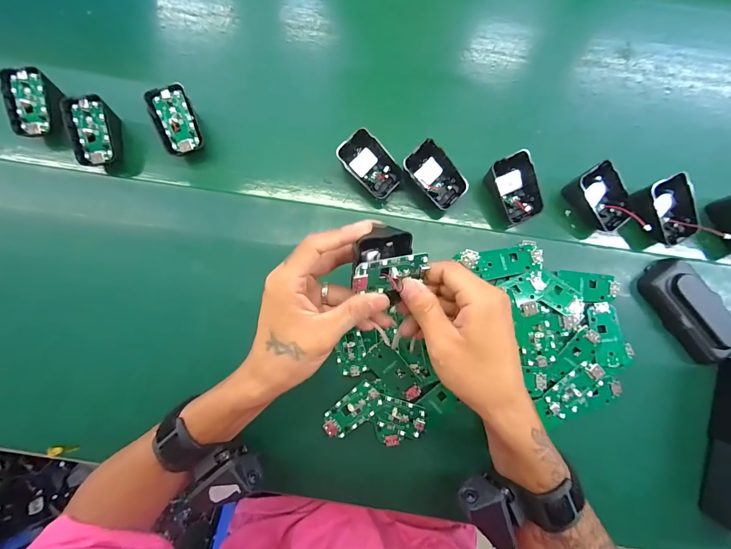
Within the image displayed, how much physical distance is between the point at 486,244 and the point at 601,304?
0.133m

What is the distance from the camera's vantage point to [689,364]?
34.6 cm

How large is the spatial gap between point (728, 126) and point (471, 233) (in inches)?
13.41

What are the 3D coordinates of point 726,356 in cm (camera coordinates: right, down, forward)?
(35.7, 8.1, 32.9)

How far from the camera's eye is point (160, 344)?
0.778m

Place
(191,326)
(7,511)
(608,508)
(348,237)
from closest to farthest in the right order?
1. (348,237)
2. (608,508)
3. (7,511)
4. (191,326)

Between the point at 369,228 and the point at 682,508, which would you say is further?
the point at 682,508

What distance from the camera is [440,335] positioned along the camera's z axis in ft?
0.793

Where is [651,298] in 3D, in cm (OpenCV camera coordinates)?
(29.6, 2.5, 34.6)

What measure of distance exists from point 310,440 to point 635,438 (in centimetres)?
32.8

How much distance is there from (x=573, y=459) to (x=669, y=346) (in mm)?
155

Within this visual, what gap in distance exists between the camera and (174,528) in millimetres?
593

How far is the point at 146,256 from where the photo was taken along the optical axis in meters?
0.708

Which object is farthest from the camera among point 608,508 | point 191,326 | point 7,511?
point 191,326

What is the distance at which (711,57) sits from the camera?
0.413m

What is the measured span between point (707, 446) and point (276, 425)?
1.421 ft

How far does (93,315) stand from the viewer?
26.02 inches

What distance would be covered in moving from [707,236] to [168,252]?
89.7 centimetres

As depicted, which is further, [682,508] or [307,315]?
[682,508]

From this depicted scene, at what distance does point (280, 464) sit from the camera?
319 millimetres

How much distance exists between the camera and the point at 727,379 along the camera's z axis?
0.334 meters

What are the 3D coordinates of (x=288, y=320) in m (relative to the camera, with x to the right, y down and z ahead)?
(-0.055, 0.033, 0.238)

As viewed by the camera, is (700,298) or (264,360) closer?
(264,360)
